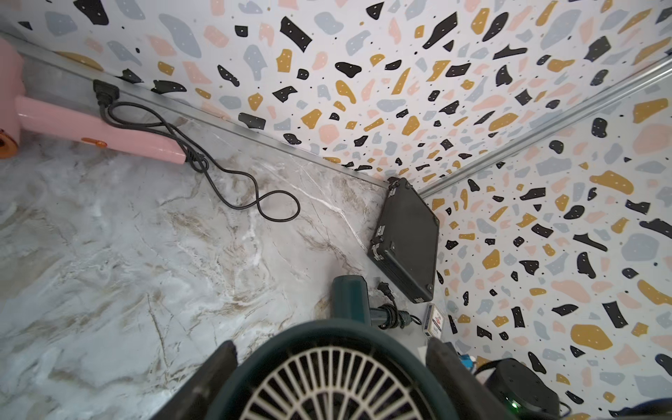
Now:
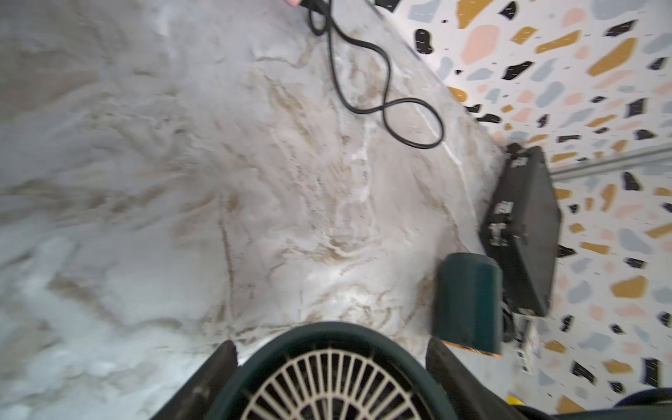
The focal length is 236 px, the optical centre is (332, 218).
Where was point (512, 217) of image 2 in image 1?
[383, 237]
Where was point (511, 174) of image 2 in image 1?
[387, 202]
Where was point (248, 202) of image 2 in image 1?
[167, 292]
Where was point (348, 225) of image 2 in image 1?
[246, 284]
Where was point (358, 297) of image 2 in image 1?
[262, 329]
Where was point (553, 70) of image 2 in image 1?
[382, 137]
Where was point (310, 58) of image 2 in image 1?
[200, 188]
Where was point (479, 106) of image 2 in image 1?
[352, 162]
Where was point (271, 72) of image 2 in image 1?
[172, 208]
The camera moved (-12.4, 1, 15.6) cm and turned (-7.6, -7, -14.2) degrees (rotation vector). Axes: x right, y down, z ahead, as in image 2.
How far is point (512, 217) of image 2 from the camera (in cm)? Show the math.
In image 1: (383, 237)
Lens distortion: small
With the camera's turn undone = (383, 237) rotated by (7.6, 7, 14.2) degrees = (411, 222)
Disparity in x = 411 - 512 = -101 px
Pixels from centre = 411 - 332 = 79 px
Depth = (focal length · move right - pixels from centre · move ahead) / disparity = (236 · (-12.4) - 79 · 15.6) / (-101) = (-2926.4 - 1232.4) / (-101) = -4158.8 / (-101) = 41.2 cm
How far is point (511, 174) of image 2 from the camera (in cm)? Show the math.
In image 1: (387, 202)
Lens distortion: small
With the camera's turn undone = (387, 202) rotated by (7.6, 7, 14.2) degrees = (426, 188)
Disparity in x = 426 - 511 = -85 px
Pixels from centre = 426 - 332 = 94 px
Depth = (focal length · move right - pixels from centre · move ahead) / disparity = (236 · (-12.4) - 94 · 15.6) / (-85) = (-2926.4 - 1466.4) / (-85) = -4392.8 / (-85) = 51.7 cm
